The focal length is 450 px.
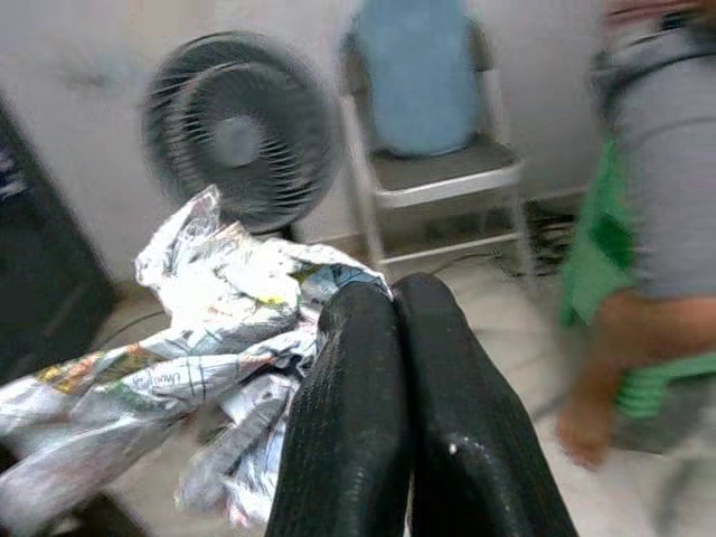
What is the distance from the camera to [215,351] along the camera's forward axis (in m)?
0.112

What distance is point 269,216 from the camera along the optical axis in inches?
24.51

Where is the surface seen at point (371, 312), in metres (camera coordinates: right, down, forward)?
(0.002, 0.007, 0.075)

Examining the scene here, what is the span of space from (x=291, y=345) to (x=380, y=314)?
3.6cm

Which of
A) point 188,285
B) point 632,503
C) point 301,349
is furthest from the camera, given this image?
point 632,503

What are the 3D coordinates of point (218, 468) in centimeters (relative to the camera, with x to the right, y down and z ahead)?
(-3.1, 4.4, 10.0)

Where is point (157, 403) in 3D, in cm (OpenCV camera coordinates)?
(-4.9, 3.3, 10.9)

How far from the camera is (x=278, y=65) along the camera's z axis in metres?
0.573

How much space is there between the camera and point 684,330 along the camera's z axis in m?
0.544

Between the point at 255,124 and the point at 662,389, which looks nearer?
the point at 255,124

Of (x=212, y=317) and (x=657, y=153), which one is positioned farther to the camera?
(x=657, y=153)

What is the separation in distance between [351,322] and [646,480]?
3.178 feet

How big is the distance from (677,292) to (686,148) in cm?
17.7

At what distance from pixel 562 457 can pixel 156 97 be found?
90.3 centimetres

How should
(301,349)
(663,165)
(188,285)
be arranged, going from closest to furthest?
(301,349) < (188,285) < (663,165)

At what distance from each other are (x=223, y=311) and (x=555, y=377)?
39.96 inches

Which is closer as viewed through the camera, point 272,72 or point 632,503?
point 272,72

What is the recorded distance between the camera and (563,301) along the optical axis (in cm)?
108.1

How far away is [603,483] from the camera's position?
32.07 inches

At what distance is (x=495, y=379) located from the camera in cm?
6.5

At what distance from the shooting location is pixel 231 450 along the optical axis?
3.94 inches

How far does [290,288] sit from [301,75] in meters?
0.522

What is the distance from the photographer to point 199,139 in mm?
593
